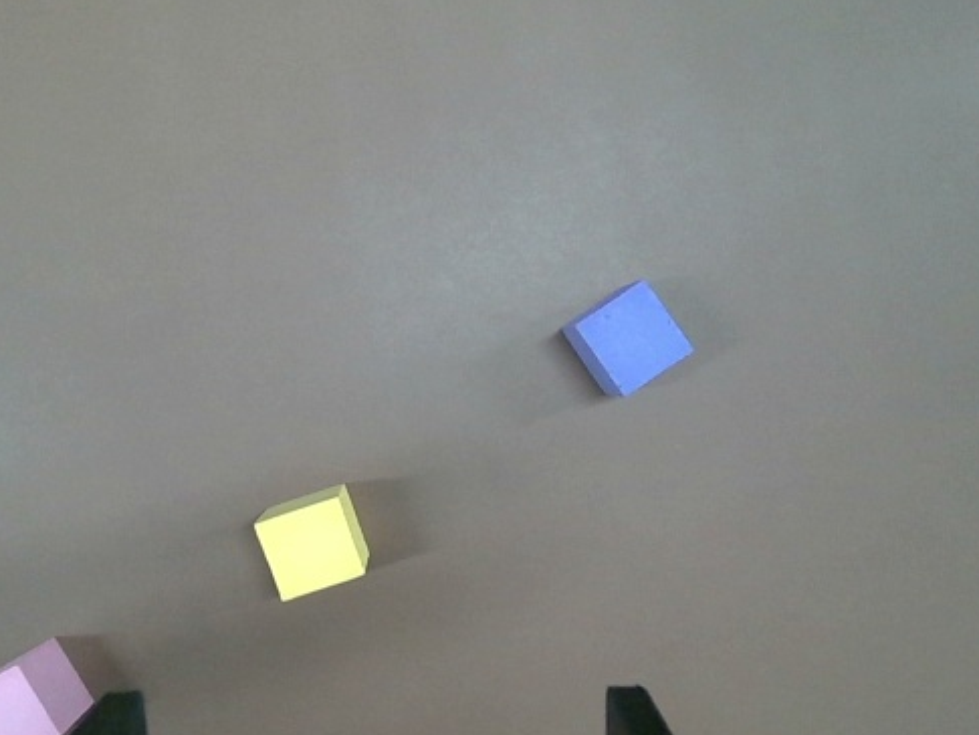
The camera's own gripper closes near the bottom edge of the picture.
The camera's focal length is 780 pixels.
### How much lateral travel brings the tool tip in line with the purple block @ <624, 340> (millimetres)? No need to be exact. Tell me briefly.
About 148 millimetres right, I think.

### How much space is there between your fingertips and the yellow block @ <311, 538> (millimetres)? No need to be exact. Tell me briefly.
392 millimetres from the fingertips.

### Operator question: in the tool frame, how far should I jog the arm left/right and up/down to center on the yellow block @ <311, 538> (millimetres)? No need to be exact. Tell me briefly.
It's 69 millimetres left and 71 millimetres down.

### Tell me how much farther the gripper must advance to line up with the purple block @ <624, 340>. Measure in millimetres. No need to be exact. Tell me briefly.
385 millimetres or so.

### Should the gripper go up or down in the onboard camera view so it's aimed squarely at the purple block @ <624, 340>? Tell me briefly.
Go up to aim at the purple block @ <624, 340>.

